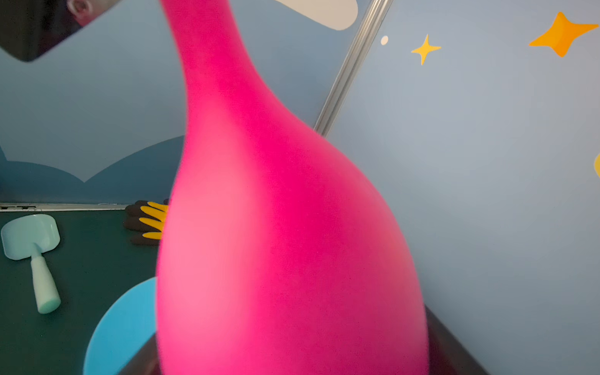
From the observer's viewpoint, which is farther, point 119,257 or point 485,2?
point 119,257

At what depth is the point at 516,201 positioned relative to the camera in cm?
40.1

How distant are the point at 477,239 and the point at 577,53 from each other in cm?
28.1

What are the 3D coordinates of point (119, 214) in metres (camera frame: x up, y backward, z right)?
(-0.054, -0.589, -0.413)

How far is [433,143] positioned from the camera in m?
0.503

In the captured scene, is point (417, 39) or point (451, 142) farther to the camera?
point (417, 39)

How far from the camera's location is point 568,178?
0.354m

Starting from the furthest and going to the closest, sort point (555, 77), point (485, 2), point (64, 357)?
point (485, 2) > point (64, 357) > point (555, 77)

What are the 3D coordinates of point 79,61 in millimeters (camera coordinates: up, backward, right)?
(219, -450, -409)

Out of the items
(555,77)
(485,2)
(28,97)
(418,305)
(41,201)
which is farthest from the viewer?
(41,201)

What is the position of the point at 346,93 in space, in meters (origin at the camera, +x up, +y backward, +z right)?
(0.247, -0.700, 0.127)

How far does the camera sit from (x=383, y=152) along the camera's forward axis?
598 mm

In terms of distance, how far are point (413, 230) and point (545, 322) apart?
21.1cm

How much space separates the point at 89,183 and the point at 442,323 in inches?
29.38

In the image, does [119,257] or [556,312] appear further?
[119,257]

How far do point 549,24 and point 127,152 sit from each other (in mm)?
815

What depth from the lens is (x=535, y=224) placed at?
38.4 centimetres

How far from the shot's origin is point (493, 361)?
0.071 meters

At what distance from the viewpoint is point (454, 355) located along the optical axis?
8.2 centimetres

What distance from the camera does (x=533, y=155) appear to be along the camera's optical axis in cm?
38.2

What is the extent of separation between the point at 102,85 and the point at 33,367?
1.425 feet

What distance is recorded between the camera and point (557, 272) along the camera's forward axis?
1.207ft

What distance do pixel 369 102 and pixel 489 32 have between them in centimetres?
26.4
